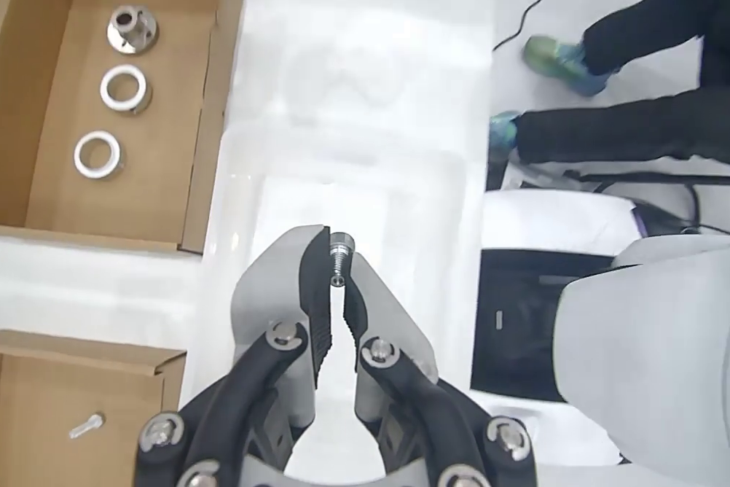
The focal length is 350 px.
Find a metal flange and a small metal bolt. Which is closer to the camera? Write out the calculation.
Metal flange: at (132, 30), depth ≈ 35.6 cm
Small metal bolt: at (340, 256), depth ≈ 13.4 cm
Comparison: 13.4 < 35.6
Closer: small metal bolt
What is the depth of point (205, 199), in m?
0.34
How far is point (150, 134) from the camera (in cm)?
37.4
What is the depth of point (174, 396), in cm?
31.9
